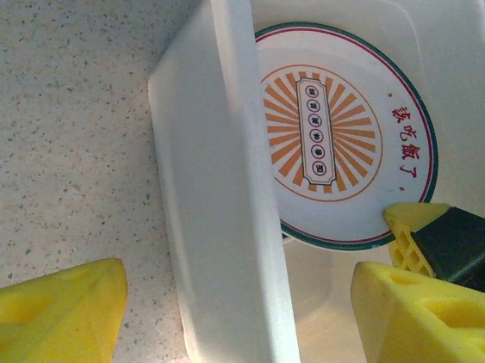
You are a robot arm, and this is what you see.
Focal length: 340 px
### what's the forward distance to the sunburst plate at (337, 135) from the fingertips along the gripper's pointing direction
Around 17.3 cm

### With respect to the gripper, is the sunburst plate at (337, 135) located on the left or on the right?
Right

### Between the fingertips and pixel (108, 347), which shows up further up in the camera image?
The fingertips

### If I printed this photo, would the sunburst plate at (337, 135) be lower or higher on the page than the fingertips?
Higher

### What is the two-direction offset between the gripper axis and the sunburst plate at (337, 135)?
7.6 cm to the right, 3.1 cm down

